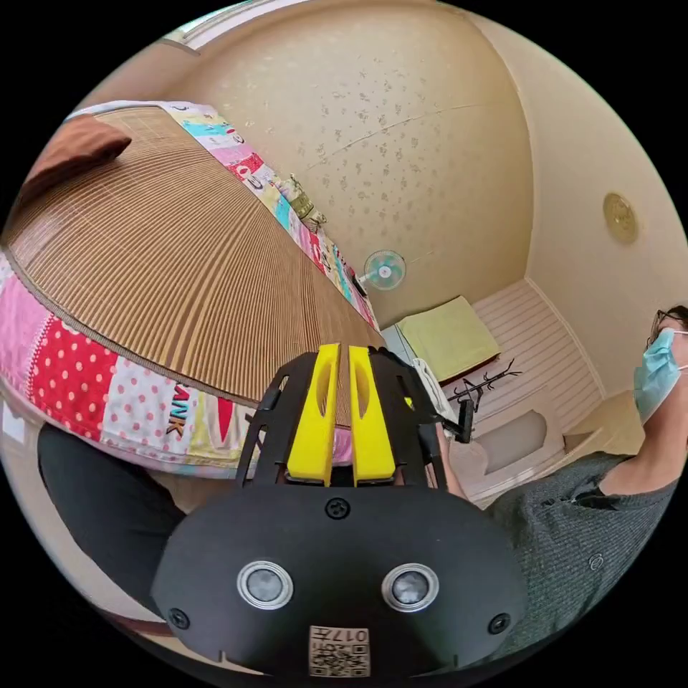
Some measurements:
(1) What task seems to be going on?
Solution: Possibly tidying or making a bed
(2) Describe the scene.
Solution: A fisheye view of a bedroom shows a bed with a brown striped mat and a colorful patchwork border, beside a patterned beige wall. A black gripper with yellow jaws is in the foreground, and a person wearing a light blue face mask is at the right. A small fan and a black branching rack are visible farther back.
(3) the depth at the coat rack @ 484,383?
Solution: The coat rack @ 484,383 sits about 2.45 m away.
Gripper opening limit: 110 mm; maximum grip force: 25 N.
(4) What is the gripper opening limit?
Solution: The gripper opening limit is 110 mm.
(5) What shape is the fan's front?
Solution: Round
